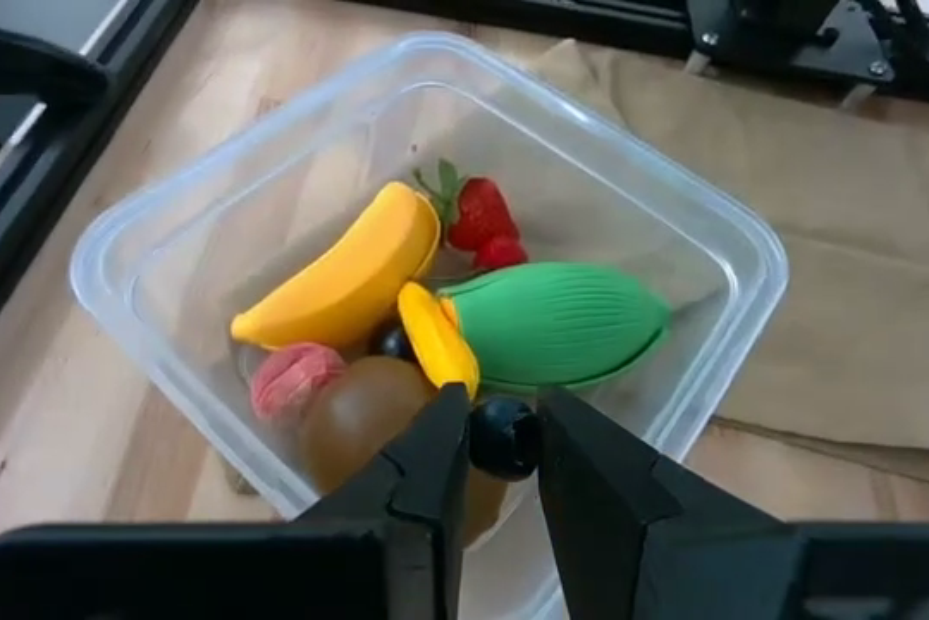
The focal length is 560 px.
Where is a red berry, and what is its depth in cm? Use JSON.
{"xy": [482, 216], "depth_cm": 22.9}
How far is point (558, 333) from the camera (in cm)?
19.0
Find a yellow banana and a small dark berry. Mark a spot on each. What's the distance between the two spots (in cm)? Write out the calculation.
Yellow banana: at (344, 276), depth ~ 19.9 cm
Small dark berry: at (503, 436), depth ~ 10.0 cm
Difference across the image ~ 6.0 cm
Depth difference = 19.9 - 10.0 = 9.9 cm
Straight-line distance = sqrt(difference across the image**2 + depth difference**2) = sqrt(6.0**2 + 9.9**2) = 11.6 cm
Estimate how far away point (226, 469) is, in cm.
19.7
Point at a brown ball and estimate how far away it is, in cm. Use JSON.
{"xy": [362, 414], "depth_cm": 16.6}
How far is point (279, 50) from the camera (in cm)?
31.9
